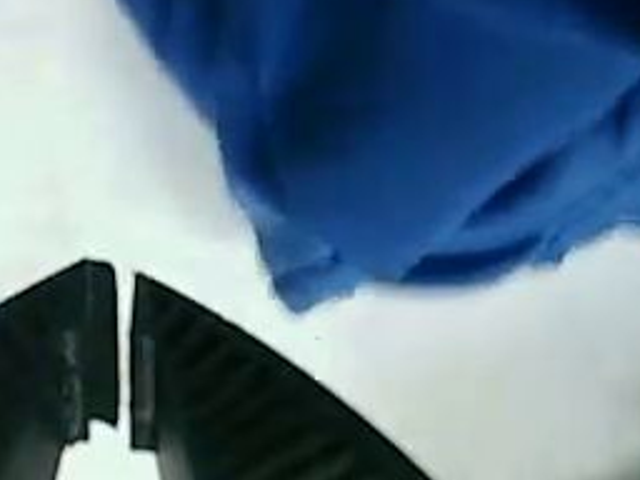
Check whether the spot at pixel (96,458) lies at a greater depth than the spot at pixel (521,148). yes
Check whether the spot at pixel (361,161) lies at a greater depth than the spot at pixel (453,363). no
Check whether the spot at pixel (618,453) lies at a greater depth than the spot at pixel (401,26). yes
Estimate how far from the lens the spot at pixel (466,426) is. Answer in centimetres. The spot at pixel (466,426) is at a depth of 19.4 centimetres.
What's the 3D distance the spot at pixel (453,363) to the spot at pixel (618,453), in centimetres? The distance separating the spot at pixel (453,363) and the spot at pixel (618,453) is roughly 3.4 centimetres.
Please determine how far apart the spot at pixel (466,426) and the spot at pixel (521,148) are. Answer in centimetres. The spot at pixel (521,148) lies at a distance from the spot at pixel (466,426) of about 6.5 centimetres.
